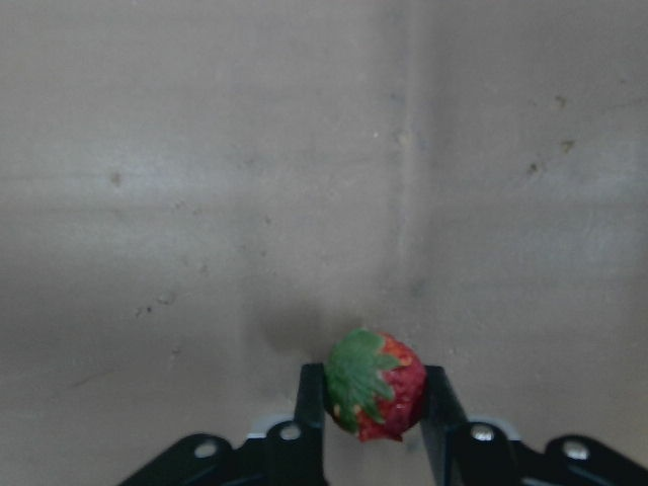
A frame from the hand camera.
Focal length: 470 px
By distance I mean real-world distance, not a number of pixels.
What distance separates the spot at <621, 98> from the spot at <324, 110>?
Around 95 mm
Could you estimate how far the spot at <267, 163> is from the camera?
Around 144 mm
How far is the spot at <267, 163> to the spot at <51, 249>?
Around 71 mm
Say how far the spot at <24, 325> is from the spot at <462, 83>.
Around 155 mm
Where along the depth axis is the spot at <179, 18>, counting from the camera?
Around 133 mm
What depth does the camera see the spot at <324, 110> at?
Around 143 mm
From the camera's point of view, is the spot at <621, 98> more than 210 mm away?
Nope
